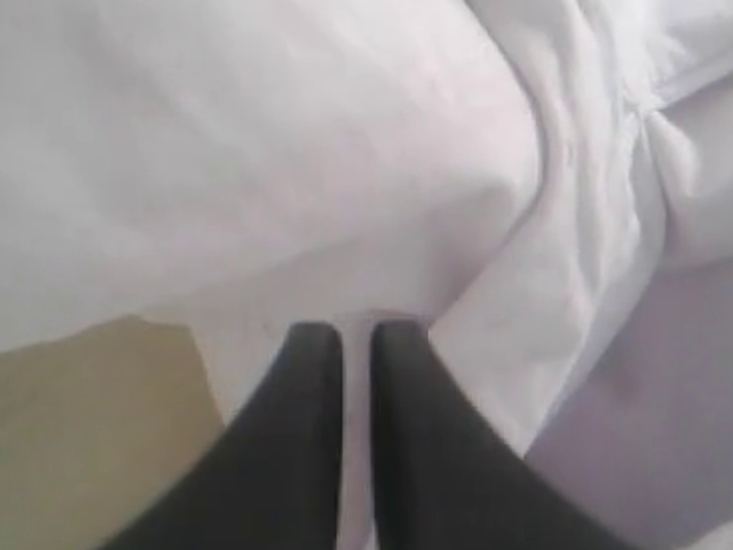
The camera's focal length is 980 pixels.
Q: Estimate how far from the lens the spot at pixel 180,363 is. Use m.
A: That's 0.240 m.
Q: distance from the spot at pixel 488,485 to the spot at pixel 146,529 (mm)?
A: ~28 mm
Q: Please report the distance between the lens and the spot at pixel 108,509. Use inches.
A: Around 9.4 in.
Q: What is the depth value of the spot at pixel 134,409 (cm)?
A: Estimated at 23.8 cm.
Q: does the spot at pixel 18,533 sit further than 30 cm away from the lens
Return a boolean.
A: false
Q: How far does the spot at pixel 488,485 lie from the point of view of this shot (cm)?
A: Looks like 8.4 cm.
